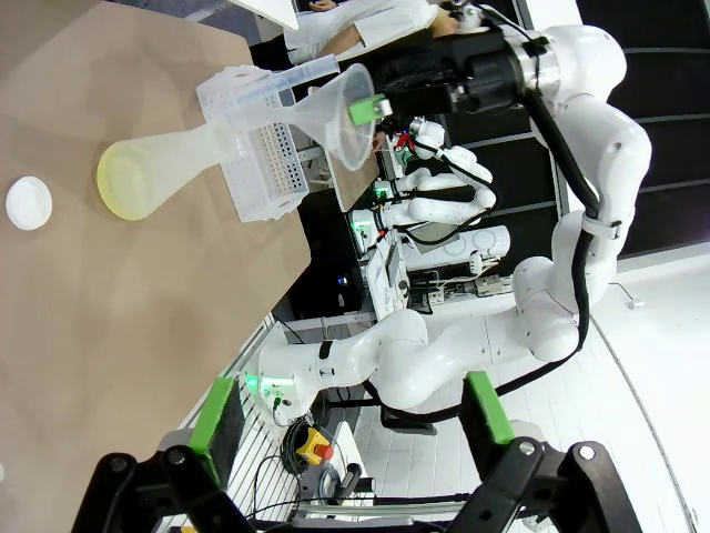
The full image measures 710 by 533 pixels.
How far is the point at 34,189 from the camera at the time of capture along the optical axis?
304 millimetres

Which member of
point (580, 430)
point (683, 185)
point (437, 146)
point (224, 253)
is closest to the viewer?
point (224, 253)

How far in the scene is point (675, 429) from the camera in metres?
2.233

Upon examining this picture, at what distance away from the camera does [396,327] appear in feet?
2.877

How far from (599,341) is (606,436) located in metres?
1.283

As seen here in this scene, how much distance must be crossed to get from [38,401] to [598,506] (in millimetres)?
417

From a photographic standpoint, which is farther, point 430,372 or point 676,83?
point 676,83

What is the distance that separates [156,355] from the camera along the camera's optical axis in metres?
0.459

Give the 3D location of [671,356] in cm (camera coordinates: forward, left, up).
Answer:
(290.0, -303.9, -79.3)

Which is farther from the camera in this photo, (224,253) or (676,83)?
(676,83)

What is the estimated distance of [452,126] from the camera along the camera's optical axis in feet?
14.857

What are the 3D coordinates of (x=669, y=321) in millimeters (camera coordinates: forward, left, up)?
(3329, -3398, -512)

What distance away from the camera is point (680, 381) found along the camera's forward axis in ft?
8.547

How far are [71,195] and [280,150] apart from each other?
0.550 m

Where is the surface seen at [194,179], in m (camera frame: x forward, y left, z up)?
(0.600, 0.254, 0.152)

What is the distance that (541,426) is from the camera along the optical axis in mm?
2841

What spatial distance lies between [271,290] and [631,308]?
14.778 ft

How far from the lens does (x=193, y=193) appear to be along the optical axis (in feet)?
1.945

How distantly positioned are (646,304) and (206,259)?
4.791 metres

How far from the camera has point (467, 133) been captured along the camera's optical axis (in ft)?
14.901

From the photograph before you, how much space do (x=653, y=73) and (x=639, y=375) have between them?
352.8cm

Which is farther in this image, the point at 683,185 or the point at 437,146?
the point at 683,185

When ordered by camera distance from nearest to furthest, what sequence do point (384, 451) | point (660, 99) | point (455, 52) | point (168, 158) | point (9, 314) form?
point (9, 314) < point (455, 52) < point (168, 158) < point (384, 451) < point (660, 99)
